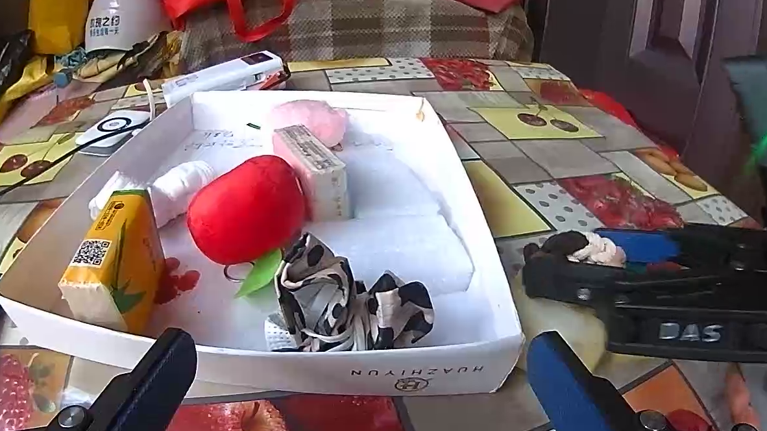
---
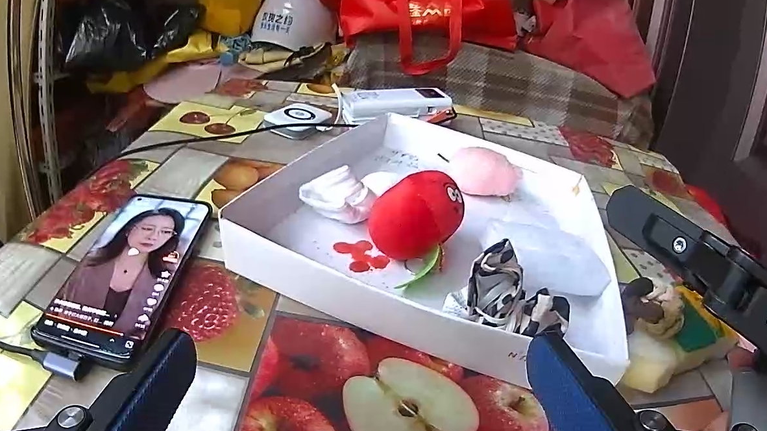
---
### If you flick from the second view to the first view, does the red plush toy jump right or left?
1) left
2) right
1) left

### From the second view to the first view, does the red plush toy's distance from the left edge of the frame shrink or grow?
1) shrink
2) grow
1) shrink

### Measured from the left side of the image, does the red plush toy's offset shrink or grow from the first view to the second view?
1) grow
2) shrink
1) grow

